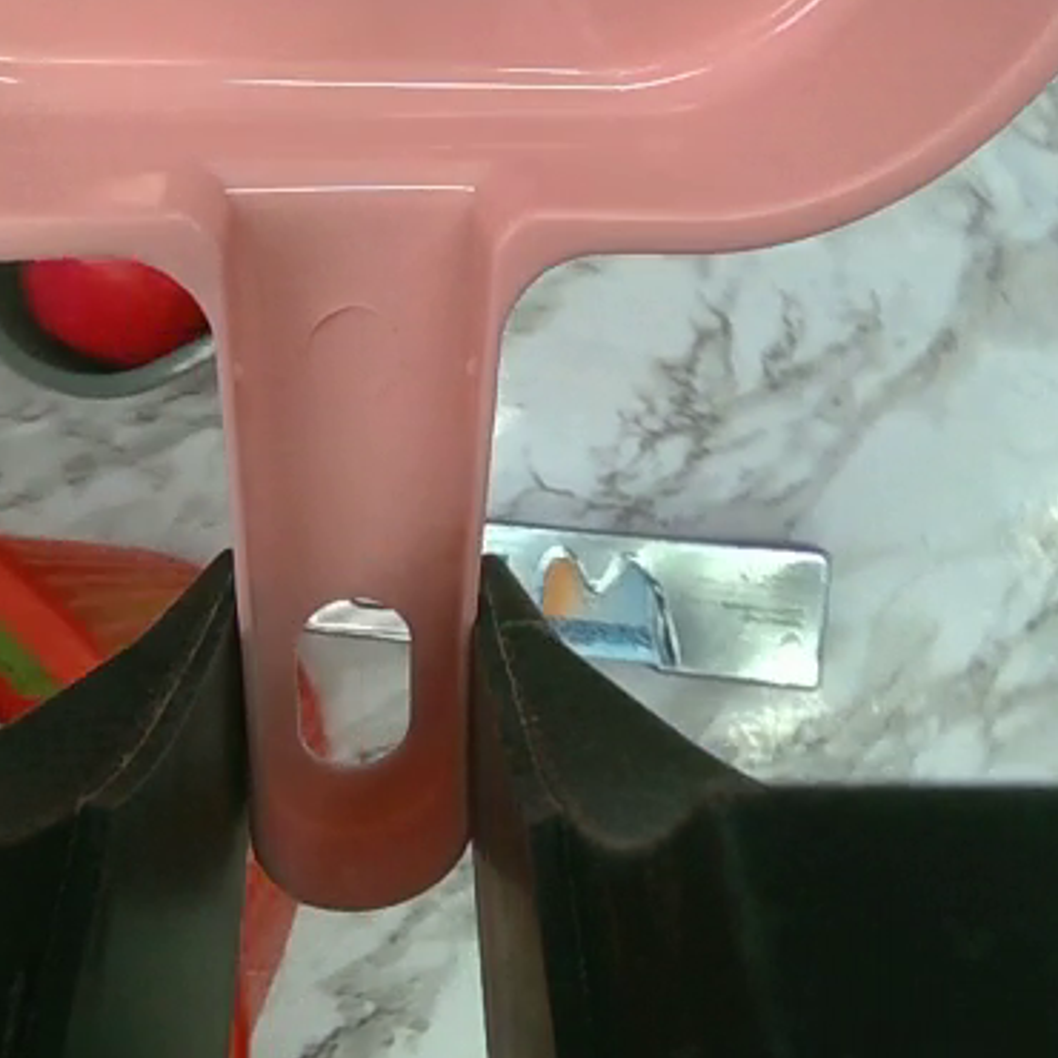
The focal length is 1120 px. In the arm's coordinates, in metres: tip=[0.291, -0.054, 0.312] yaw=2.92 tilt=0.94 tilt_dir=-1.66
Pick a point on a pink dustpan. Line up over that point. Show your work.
Pink dustpan: pixel (344, 32)
Going straight down, the gripper lands at: (365, 580)
Gap right in the image ≈ 0.004 m
Gap up in the image ≈ 0.062 m
Image right, in the arm's axes = (cos(yaw), sin(yaw)) = (cos(2.92), sin(2.92)) = (-0.976, 0.220)
Image up, in the arm's axes = (-sin(yaw), cos(yaw)) = (-0.220, -0.976)
Move = gap right × image right + gap up × image up = 0.004 × (-0.976, 0.220) + 0.062 × (-0.220, -0.976) = (-0.018, -0.060) m
Target = tip + move = (0.291, -0.054) + (-0.018, -0.060) = (0.273, -0.114) m
Distance to move = √((-0.018)² + (-0.060)²) = 0.063 m
Lined up before the move (within 0.02 m)? 0.063 ≥ 0.02, so no
